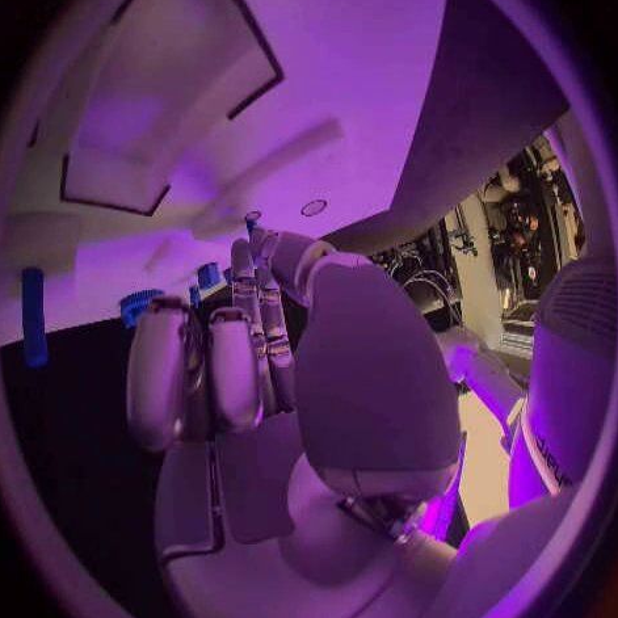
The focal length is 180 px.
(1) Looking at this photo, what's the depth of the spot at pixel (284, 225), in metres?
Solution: 0.151 metres.
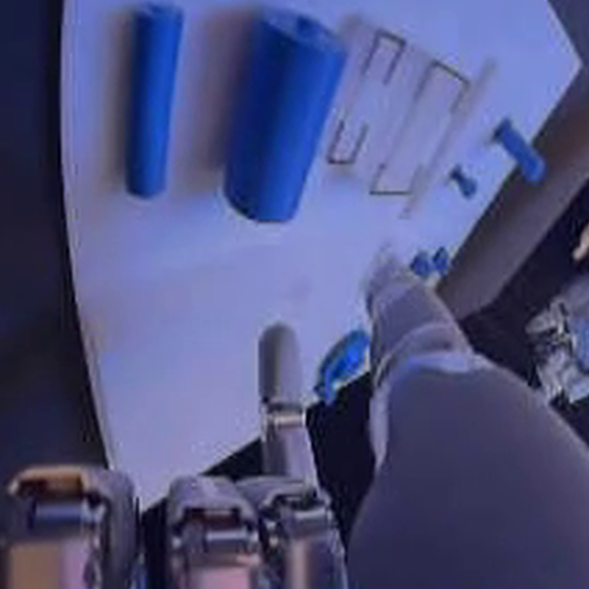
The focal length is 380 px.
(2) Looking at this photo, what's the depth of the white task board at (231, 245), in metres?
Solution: 0.197 metres.
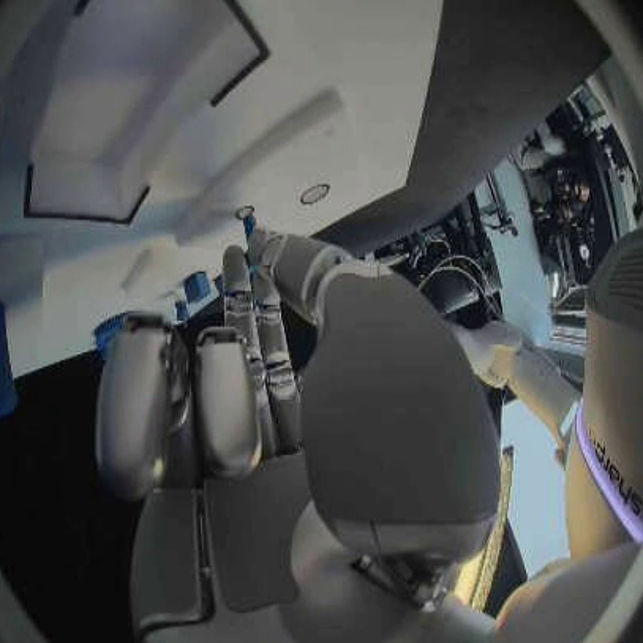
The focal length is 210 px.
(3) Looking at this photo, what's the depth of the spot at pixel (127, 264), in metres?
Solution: 0.101 metres.
